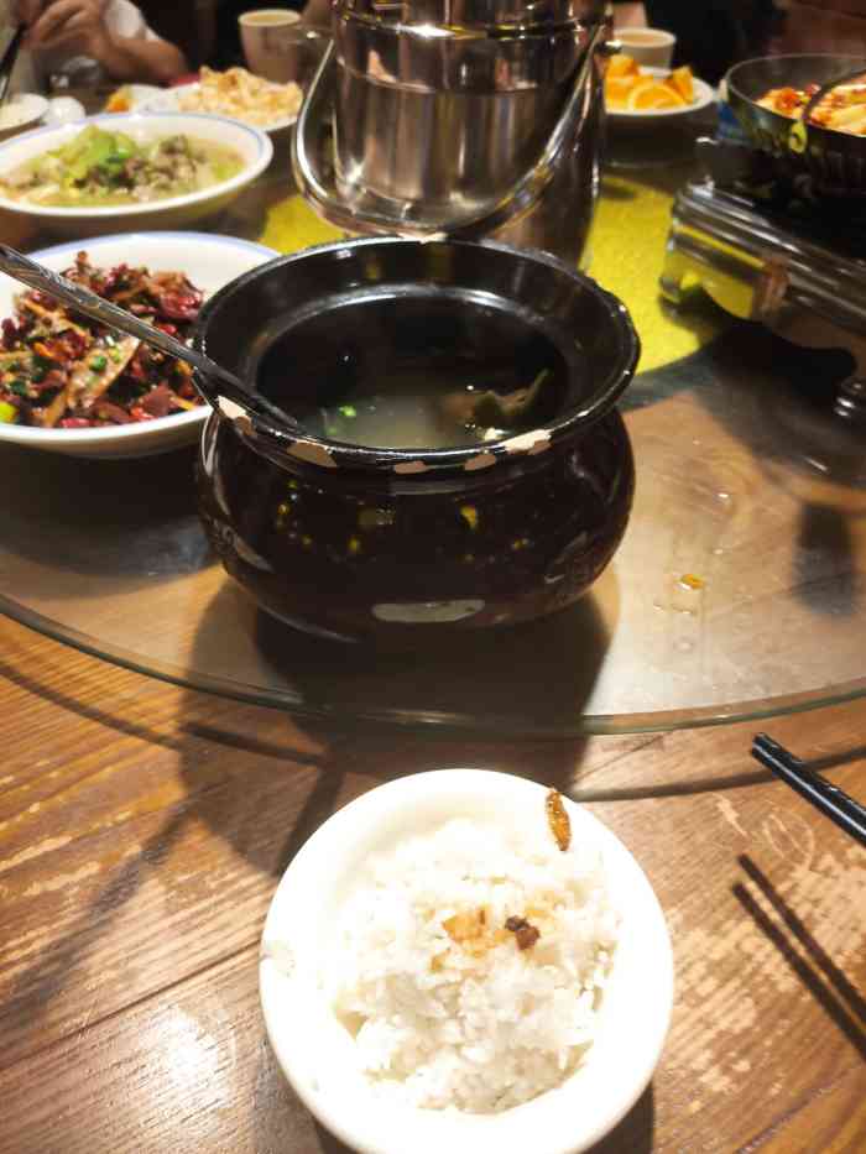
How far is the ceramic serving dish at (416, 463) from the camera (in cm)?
37.3
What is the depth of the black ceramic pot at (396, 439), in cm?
37.3
